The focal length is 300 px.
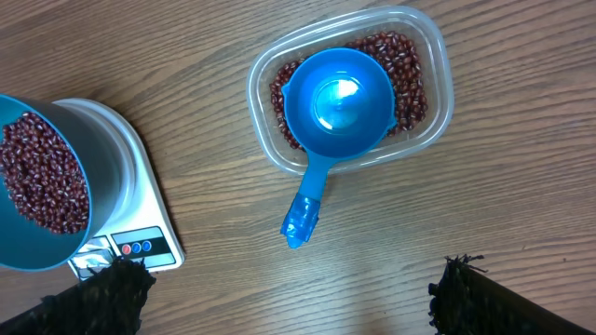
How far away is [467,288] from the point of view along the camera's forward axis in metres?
0.080

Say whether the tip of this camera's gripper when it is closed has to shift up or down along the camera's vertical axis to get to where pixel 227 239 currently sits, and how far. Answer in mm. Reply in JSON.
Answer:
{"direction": "down", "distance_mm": 55}

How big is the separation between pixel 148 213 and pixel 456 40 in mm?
373

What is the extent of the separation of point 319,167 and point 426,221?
6.34 inches

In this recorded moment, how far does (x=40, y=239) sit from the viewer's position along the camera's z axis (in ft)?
1.040

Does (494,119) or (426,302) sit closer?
(494,119)

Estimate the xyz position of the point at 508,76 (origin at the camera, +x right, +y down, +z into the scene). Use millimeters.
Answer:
(206, -87, 289)

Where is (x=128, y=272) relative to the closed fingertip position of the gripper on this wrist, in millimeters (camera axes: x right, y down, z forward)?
(-46, -5, -11)

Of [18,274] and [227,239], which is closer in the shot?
[227,239]

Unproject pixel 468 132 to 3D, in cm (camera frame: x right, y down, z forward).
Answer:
(17.7, -3.4, 30.6)

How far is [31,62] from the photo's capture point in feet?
1.131

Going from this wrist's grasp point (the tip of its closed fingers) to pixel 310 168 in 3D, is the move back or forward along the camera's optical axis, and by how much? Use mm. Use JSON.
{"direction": "forward", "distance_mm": 157}

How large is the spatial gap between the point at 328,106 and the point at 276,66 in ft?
0.184

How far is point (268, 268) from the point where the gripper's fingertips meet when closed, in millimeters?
292

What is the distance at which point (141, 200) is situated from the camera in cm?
34.3

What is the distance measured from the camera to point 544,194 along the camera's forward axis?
1.019ft

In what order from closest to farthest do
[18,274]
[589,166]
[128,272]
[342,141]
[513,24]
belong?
[128,272] → [342,141] → [513,24] → [589,166] → [18,274]

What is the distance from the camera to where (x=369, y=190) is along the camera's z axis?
33.2 cm

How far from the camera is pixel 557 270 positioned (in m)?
0.328

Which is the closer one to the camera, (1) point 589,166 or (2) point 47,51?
(1) point 589,166

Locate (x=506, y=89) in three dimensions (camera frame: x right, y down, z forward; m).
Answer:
(0.206, -0.075, 0.292)

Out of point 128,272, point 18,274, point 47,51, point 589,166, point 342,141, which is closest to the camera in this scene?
point 128,272

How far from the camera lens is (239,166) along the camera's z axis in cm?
34.4

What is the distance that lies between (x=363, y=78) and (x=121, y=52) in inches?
10.46

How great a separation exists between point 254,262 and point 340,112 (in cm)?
21.7

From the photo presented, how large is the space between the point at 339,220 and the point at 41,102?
1.015 feet

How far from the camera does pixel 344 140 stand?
10.20 inches
